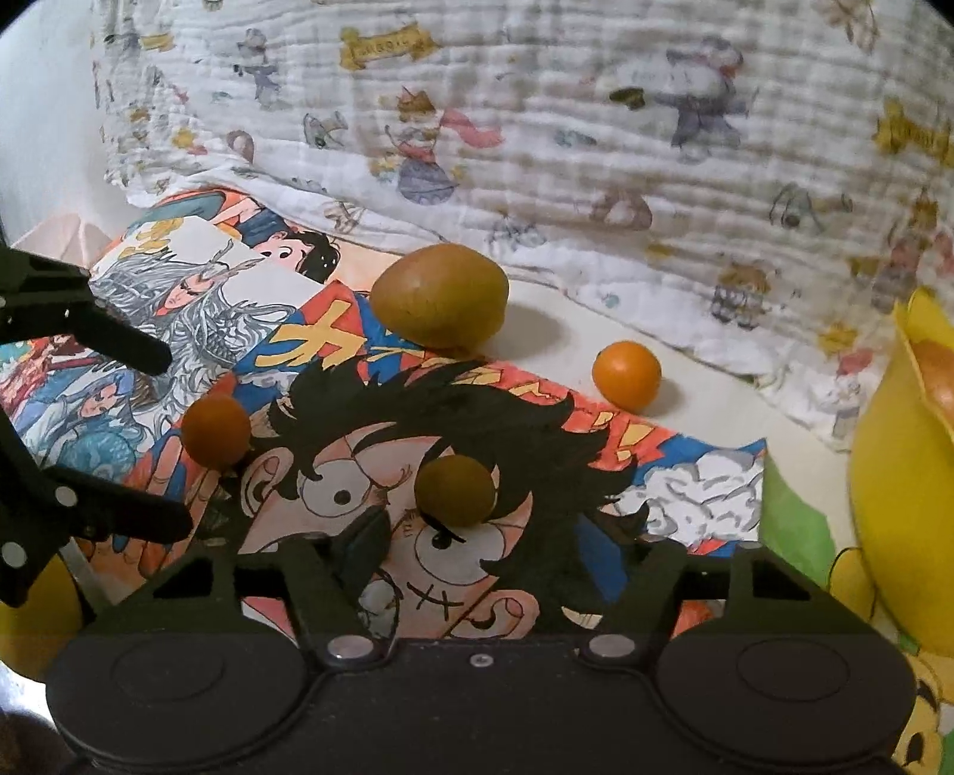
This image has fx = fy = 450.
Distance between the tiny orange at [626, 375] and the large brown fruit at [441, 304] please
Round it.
4 inches

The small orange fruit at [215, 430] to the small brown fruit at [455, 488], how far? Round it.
4 inches

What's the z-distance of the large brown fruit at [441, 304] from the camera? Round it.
8 inches

